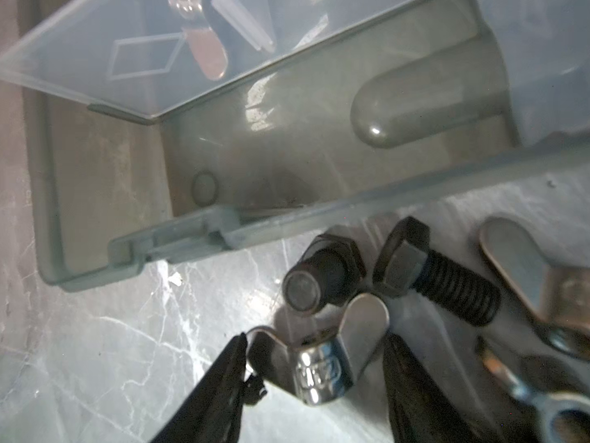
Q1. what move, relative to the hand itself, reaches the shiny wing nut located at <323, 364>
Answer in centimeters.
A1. 0.4 centimetres right / 0.1 centimetres down / 0.4 centimetres back

